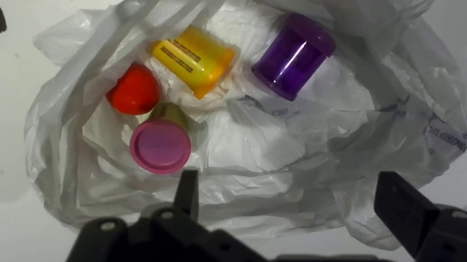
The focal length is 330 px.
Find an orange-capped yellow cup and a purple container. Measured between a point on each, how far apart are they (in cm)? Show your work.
Orange-capped yellow cup: at (197, 58), depth ~ 25.4 cm
Purple container: at (303, 45), depth ~ 25.7 cm
Difference across the image ~ 8.3 cm
Depth difference = 25.7 - 25.4 = 0.3 cm
Straight-line distance = sqrt(difference across the image**2 + depth difference**2) = sqrt(8.3**2 + 0.3**2) = 8.3 cm
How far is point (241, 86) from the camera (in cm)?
29.5
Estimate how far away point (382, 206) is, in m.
0.154
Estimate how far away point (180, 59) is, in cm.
25.5
